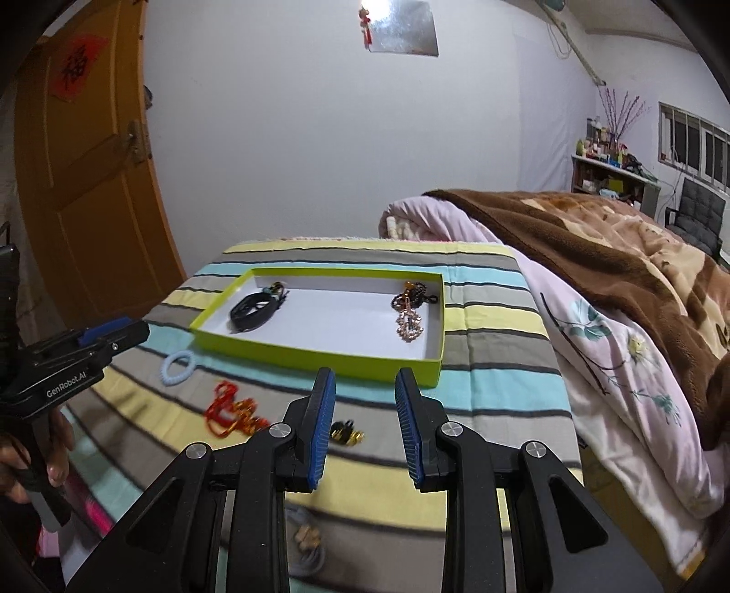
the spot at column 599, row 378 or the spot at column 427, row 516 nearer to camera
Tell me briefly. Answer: The spot at column 427, row 516, it seems.
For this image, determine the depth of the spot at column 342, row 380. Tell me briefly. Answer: Depth: 25.3cm.
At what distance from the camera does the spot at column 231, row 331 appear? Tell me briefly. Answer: 32.3cm, roughly.
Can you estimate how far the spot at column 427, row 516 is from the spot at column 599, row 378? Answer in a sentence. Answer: I get 33.1cm.
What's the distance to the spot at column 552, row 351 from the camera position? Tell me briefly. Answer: Somewhere near 24.9cm.
